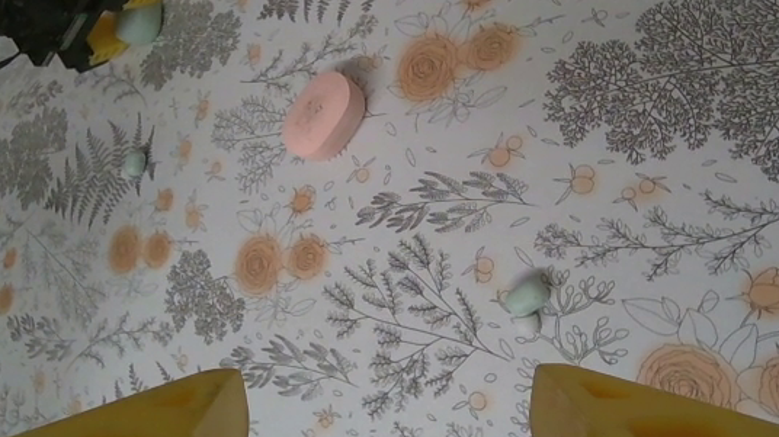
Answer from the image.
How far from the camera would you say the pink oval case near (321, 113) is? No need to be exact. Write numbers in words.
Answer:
three hundred fifty-three millimetres
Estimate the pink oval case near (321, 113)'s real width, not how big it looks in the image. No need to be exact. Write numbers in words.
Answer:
fifty-nine millimetres
